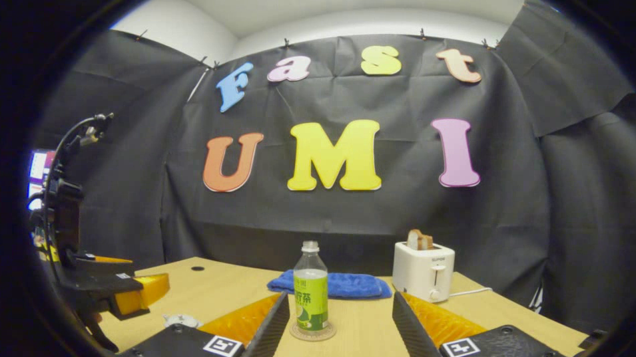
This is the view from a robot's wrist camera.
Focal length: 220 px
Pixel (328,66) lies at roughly 100 centimetres from the camera.
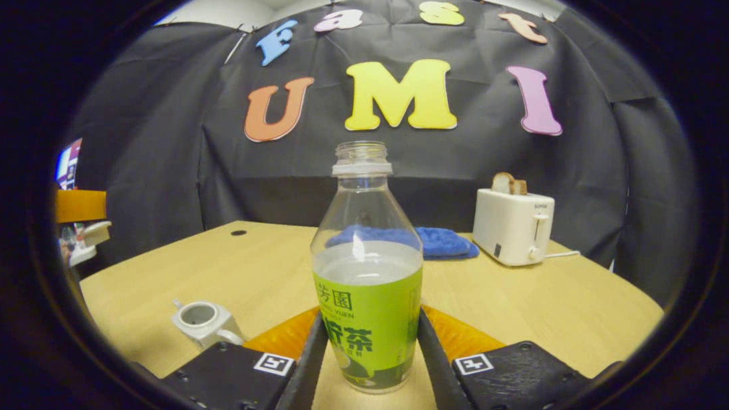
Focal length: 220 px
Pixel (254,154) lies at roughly 82 centimetres from the camera.
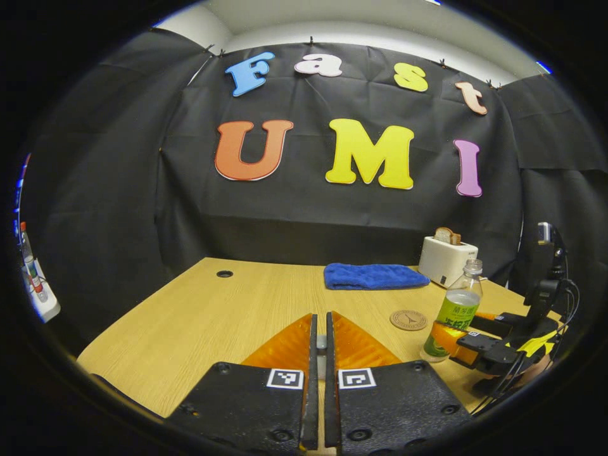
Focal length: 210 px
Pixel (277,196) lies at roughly 70 centimetres from the camera.
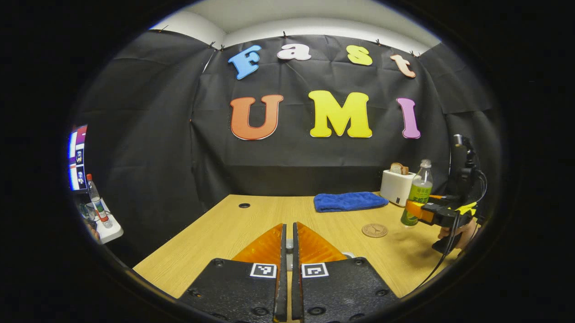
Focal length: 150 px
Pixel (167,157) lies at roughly 57 centimetres from the camera.
